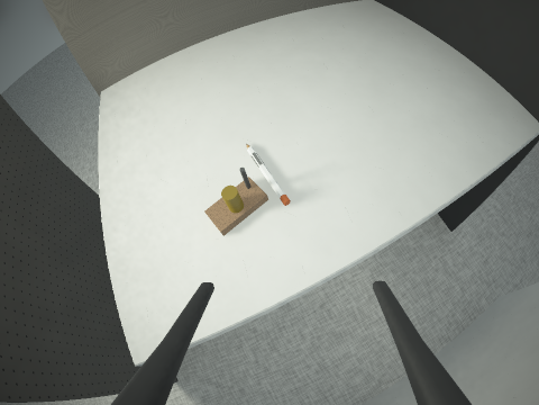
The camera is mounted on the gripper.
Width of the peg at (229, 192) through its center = 2.2 centimetres
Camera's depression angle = 61°
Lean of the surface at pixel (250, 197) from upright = 89°
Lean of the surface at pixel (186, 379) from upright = 90°
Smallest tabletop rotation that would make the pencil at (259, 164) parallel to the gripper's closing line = 59°
